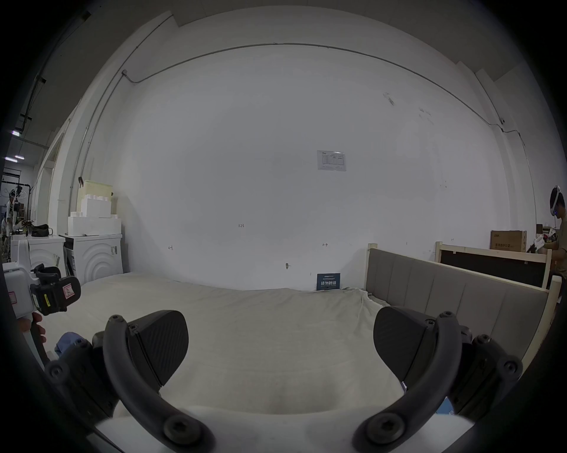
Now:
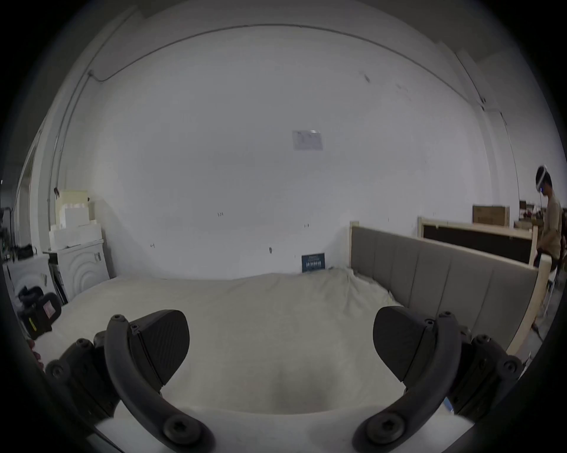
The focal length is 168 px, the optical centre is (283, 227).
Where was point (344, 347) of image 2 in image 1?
[351, 366]
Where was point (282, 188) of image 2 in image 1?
[304, 205]
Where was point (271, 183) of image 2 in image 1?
[293, 200]
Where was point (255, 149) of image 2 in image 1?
[280, 166]
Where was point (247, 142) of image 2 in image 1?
[272, 158]
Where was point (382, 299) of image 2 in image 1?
hidden
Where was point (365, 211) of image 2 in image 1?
[384, 234]
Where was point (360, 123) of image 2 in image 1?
[383, 145]
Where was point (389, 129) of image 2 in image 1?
[411, 152]
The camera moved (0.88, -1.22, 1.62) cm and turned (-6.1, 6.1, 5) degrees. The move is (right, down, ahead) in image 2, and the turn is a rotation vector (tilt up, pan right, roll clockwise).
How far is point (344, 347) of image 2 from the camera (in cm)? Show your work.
Same point in image 1: (351, 366)
Lens distortion: too large to triangulate
Depth by eye ~ 43.7 cm
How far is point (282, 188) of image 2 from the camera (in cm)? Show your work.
Same point in image 1: (304, 205)
Lens distortion: small
Corrected for the turn = (304, 205) rotated by (6.1, -6.1, -5) degrees = (283, 186)
Disparity in y = 186 - 188 = -2 px, too small to triangulate
Depth by eye ~ 116.2 cm
